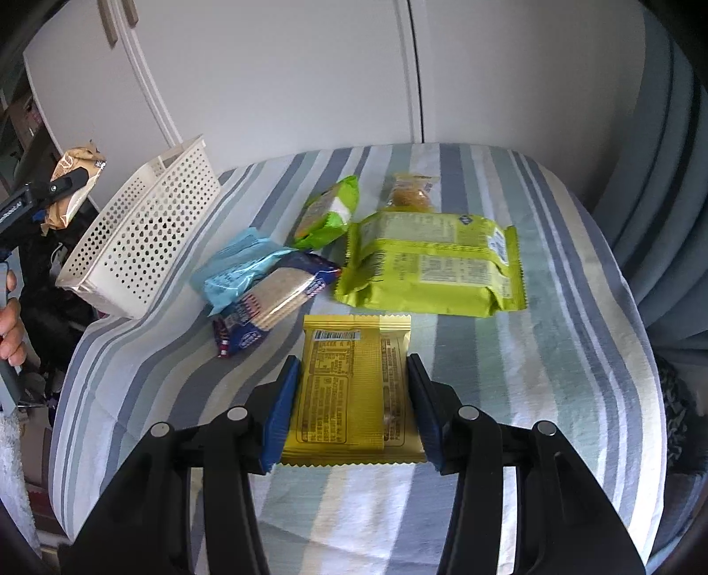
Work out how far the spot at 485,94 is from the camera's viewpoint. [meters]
Estimated at 0.280m.

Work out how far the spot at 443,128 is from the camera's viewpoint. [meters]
Estimated at 0.343m.

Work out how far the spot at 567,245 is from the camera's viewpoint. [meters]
Estimated at 0.221m.

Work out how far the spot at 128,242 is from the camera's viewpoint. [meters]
Estimated at 0.227m.

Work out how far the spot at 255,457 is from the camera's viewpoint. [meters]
Estimated at 0.060m.

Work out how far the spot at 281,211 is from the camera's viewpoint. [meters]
Estimated at 0.321m.

